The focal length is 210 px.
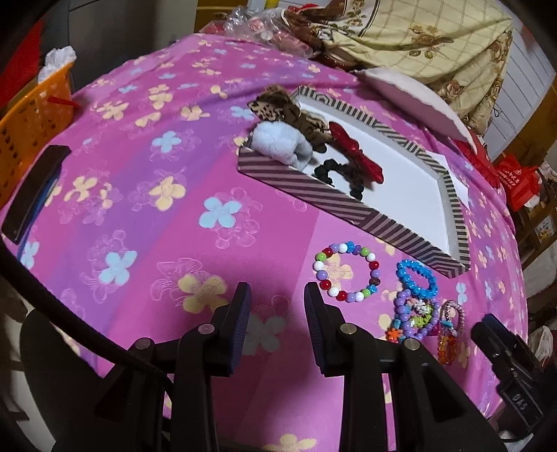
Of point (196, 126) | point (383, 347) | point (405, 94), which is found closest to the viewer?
point (383, 347)

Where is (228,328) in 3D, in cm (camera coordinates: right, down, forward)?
(-2.0, 3.9, 8.0)

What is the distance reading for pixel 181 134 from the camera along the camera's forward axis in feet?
0.78

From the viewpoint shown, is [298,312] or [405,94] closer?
[298,312]

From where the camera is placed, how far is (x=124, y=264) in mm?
151

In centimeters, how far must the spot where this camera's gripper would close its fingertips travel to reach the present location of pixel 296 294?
5.4

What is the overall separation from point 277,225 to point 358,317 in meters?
0.12

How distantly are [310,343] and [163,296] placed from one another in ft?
0.42

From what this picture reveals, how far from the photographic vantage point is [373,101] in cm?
46.7

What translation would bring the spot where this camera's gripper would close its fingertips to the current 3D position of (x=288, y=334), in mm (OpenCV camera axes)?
(8, 47, 31)

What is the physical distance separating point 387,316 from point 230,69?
549 millimetres

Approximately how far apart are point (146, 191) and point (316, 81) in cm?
42.0

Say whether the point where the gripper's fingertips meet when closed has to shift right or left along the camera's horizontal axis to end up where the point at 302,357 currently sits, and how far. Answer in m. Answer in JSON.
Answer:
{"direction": "right", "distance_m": 0.020}

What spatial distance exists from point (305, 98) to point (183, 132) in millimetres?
225

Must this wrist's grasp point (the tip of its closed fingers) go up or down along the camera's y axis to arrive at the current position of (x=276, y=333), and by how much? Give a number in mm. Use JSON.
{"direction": "down", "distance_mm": 46}

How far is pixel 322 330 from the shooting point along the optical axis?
0.264 feet

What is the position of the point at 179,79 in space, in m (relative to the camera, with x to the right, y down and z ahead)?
(-0.205, -0.318, 0.319)

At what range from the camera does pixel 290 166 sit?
19.5cm

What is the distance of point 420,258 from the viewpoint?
0.23 m

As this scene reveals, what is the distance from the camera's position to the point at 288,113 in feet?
0.73

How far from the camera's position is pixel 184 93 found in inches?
10.67

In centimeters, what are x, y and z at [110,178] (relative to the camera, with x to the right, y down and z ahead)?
(-19.4, -6.4, 18.4)

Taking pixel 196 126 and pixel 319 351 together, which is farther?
pixel 196 126

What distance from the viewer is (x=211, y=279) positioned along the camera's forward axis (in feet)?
0.55

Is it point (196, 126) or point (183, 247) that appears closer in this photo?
point (183, 247)

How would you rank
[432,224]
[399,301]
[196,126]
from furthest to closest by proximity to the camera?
[432,224], [196,126], [399,301]

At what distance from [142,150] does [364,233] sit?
28.5 centimetres
